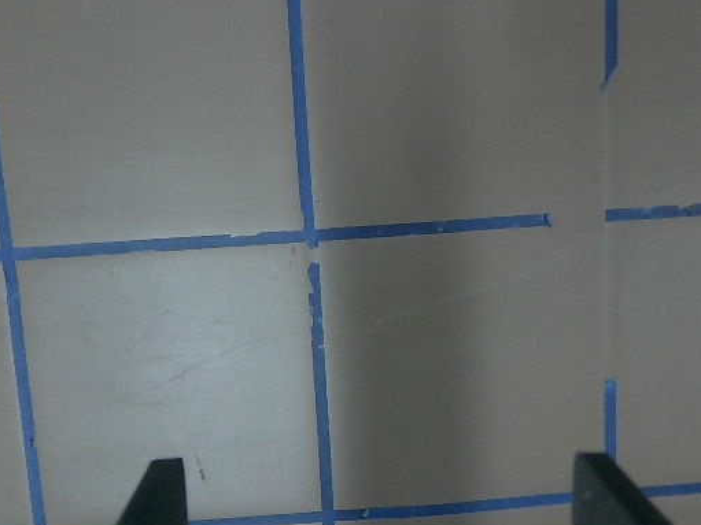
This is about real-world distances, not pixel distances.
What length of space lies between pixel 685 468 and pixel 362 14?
462mm

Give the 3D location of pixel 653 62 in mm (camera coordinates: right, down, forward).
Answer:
(236, -156, 499)

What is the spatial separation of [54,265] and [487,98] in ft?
1.20

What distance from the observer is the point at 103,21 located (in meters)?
0.47

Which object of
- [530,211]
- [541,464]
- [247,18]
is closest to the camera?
[247,18]

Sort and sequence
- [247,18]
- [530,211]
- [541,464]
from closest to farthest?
[247,18] → [530,211] → [541,464]

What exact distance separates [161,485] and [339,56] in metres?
0.41

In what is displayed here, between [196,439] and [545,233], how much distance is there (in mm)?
330

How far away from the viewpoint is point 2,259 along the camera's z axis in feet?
1.62

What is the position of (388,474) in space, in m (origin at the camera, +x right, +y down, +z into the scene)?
(0.032, 0.178, 0.541)

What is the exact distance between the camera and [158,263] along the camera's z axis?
1.643 ft

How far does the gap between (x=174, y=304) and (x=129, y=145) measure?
0.427 ft

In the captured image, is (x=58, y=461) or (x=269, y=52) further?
(x=58, y=461)

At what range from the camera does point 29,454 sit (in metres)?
0.52

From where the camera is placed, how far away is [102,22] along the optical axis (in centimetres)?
46.9

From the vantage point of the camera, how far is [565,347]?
1.745 ft

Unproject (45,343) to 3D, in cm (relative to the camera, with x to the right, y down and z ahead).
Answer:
(-24.5, 6.5, 50.5)

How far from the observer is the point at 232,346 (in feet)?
1.69

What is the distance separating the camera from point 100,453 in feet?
1.72

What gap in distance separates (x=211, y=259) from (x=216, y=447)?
0.16 metres

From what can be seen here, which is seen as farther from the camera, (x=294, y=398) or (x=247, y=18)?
(x=294, y=398)

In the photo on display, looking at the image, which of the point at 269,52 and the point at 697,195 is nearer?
the point at 269,52

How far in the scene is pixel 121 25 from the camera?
470 millimetres
